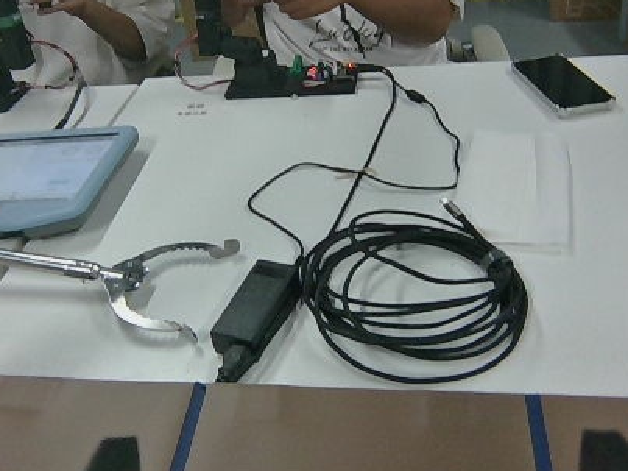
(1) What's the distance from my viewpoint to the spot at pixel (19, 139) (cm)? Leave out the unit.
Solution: 98.9
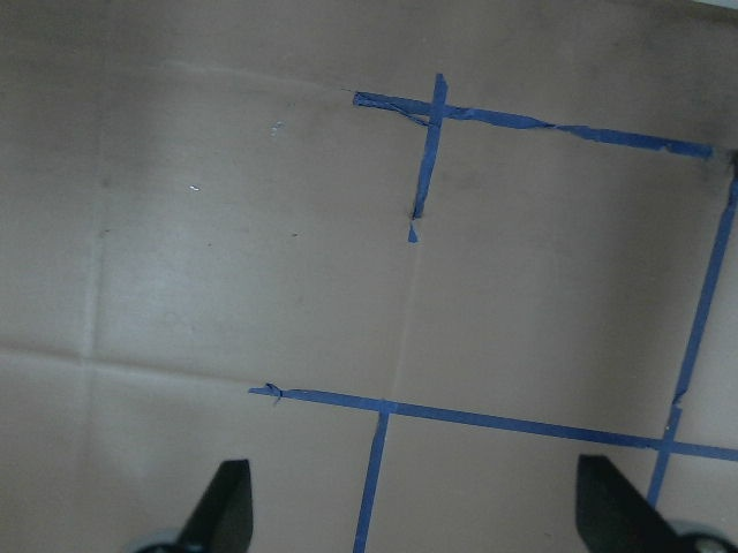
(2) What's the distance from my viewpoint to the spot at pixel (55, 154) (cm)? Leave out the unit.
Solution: 41.2
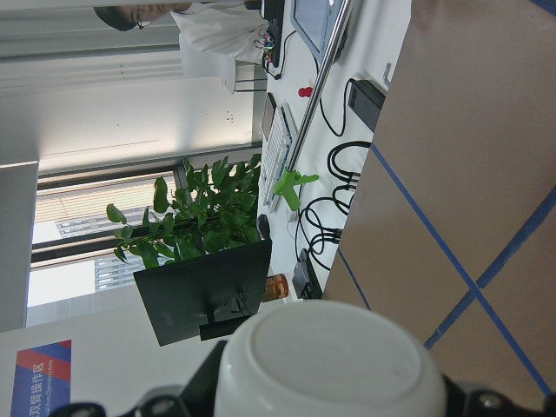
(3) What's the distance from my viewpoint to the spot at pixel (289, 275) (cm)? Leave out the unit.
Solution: 137.8
